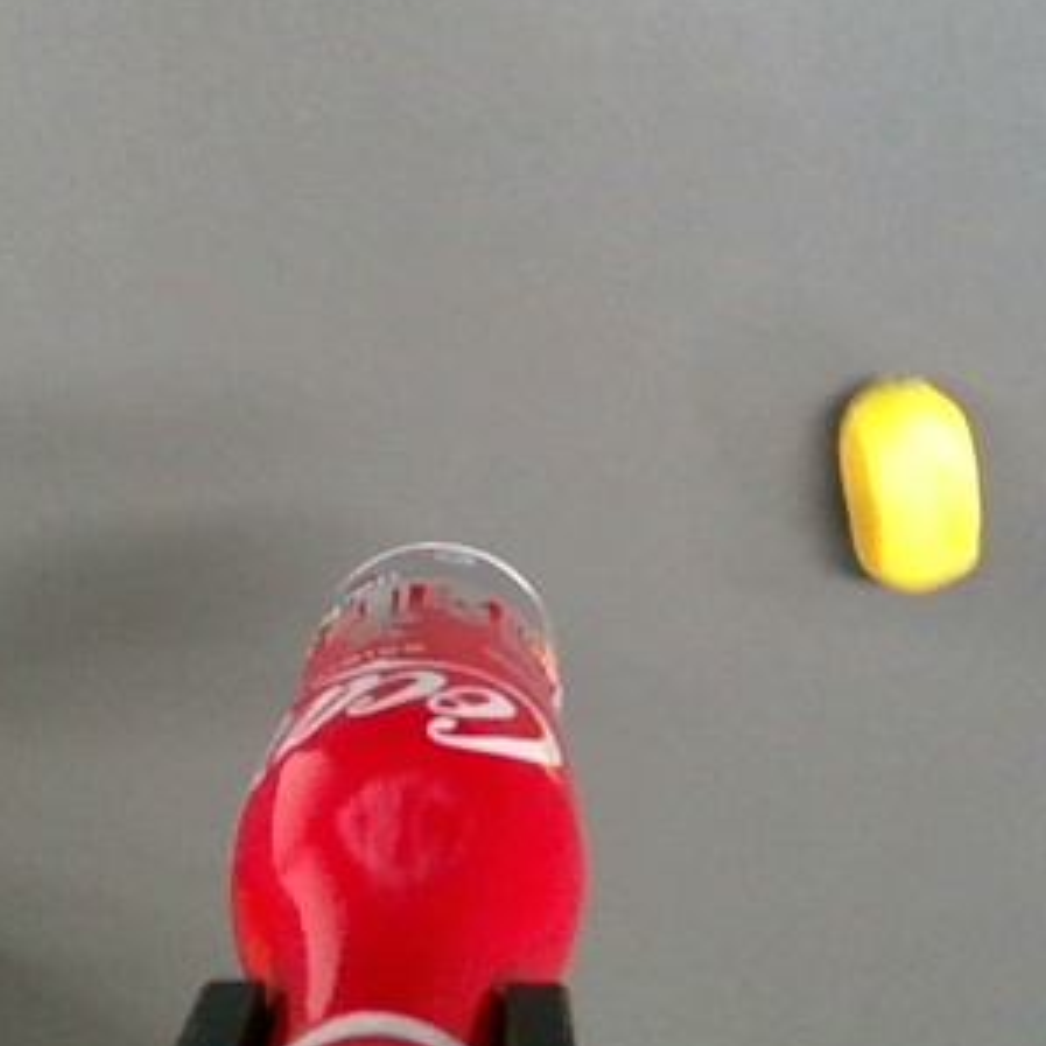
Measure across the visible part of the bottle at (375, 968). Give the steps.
Real span ≈ 3.9 cm
Edges: (244, 966), (566, 971)
Apparent span = √((566 - 244)² + (971 - 966)²) = 322 px
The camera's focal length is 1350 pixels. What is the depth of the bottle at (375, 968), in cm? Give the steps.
Distance from the camera = focal length × real span / apparent span = 1350 × 3.9 / 322 = 16.4 cm
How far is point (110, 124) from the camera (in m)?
0.48
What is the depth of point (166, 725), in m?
0.57
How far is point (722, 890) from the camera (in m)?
0.60
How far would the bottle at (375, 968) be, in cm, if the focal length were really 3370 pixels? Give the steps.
Distance from the camera = focal length × real span / apparent span = 3370 × 3.9 / 322 = 40.8 cm
